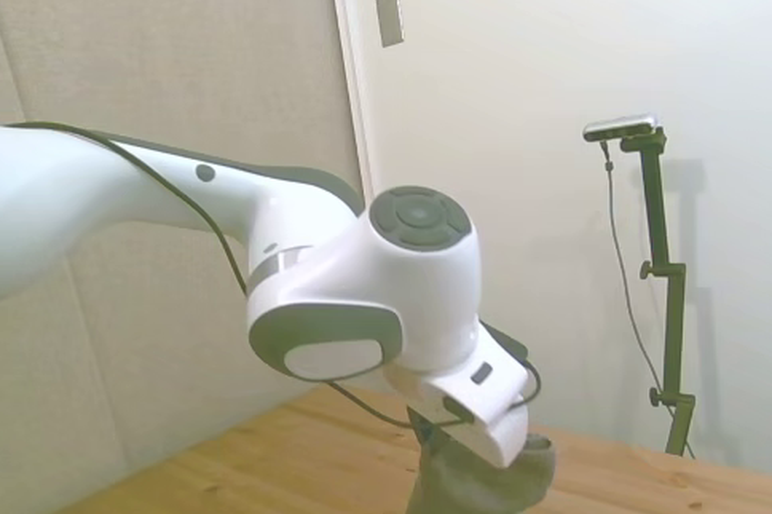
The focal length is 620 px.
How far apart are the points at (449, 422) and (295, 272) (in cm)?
22.8
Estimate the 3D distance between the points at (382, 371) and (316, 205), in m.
0.193
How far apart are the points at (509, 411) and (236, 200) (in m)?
0.281
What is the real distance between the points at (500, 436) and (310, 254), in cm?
22.1
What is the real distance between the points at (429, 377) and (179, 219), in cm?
23.1
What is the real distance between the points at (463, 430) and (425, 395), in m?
0.072
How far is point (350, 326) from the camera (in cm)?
42.7
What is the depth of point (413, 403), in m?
0.607
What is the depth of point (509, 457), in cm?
55.6
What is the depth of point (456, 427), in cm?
57.8
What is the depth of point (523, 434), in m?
0.562
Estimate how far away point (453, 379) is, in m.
0.509
